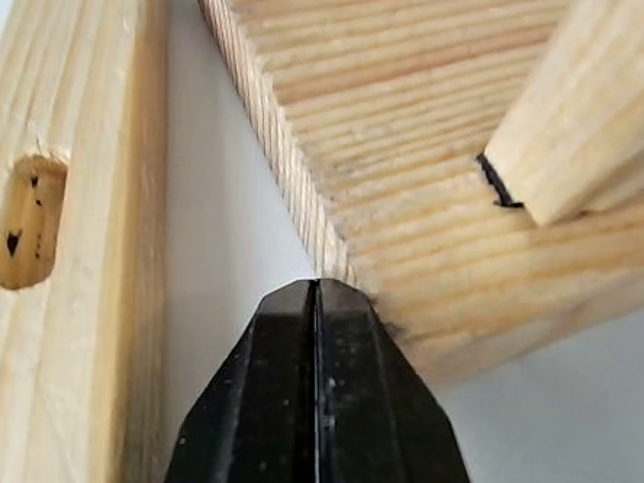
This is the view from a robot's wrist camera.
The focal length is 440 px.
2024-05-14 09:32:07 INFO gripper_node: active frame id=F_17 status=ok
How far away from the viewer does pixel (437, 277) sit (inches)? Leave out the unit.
3.3
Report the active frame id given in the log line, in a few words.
F_17
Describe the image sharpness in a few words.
Somewhat soft and blurry
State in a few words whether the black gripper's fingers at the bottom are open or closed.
Closed, or nearly so
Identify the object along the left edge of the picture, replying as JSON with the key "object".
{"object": "light wooden piece with a rounded slot"}
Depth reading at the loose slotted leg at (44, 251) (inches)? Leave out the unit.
3.2
